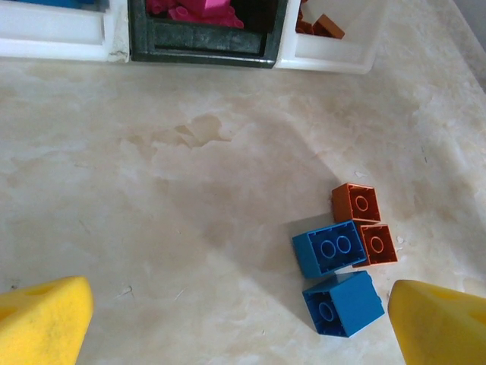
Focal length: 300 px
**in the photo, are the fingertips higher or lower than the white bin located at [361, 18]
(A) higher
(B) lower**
B

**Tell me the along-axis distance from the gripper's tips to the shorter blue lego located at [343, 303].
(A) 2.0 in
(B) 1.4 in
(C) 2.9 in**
C

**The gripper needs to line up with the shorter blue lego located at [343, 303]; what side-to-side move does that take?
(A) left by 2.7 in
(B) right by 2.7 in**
B

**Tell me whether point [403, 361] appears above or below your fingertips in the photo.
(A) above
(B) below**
B

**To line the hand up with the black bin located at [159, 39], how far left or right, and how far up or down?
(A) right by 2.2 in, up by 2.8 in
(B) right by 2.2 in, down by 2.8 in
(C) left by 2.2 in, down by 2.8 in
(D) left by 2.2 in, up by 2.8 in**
D

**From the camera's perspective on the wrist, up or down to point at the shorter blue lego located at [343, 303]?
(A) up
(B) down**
B

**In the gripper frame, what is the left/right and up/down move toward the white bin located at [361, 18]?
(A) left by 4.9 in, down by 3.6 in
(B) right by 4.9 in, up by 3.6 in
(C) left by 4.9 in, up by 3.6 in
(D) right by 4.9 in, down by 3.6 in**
B

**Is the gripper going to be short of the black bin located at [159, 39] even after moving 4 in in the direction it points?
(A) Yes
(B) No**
A

